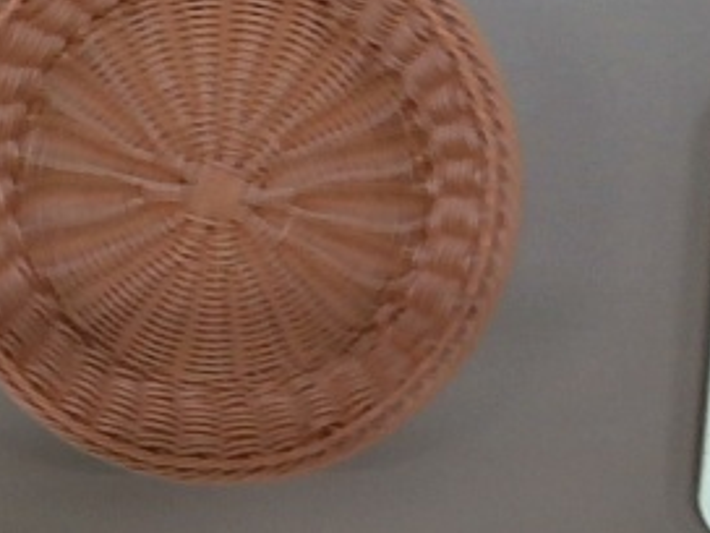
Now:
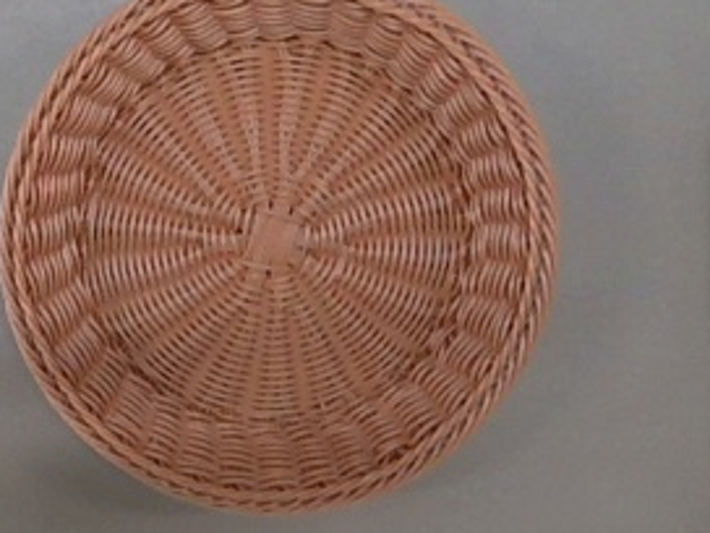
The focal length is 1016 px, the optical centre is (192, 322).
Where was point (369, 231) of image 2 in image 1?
[320, 193]
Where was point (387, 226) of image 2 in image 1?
[340, 189]
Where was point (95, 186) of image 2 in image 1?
[35, 121]
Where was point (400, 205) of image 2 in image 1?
[356, 168]
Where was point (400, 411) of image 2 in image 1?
[338, 386]
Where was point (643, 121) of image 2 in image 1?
[624, 101]
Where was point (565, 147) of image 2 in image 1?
[538, 122]
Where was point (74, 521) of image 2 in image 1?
out of view
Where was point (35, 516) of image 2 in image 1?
out of view
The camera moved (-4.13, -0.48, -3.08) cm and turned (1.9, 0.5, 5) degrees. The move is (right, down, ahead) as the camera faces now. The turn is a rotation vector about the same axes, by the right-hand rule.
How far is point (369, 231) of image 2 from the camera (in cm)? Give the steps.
Match in image 1: (320, 193)
Lens distortion: small
Without the rotation = (320, 193) rotated by (-1.9, -0.5, -5) degrees = (300, 217)
Parallax in x = 300 - 369 = -69 px
Pixels from centre = 300 - 192 = 108 px
Depth = (focal length * move right - pixels from centre * move ahead) / parallax = (1016 * (-4.13) - 108 * (-3.08)) / (-69) = (-4196.08 - (-332.64)) / (-69) = -3863.44 / (-69) = 56.0 cm
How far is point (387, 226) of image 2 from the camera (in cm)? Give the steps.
Match in image 1: (340, 189)
Lens distortion: small
Without the rotation = (340, 189) rotated by (-1.9, -0.5, -5) degrees = (320, 211)
Parallax in x = 320 - 387 = -67 px
Pixels from centre = 320 - 192 = 128 px
Depth = (focal length * move right - pixels from centre * move ahead) / parallax = (1016 * (-4.13) - 128 * (-3.08)) / (-67) = (-4196.08 - (-394.24)) / (-67) = -3801.84 / (-67) = 56.7 cm
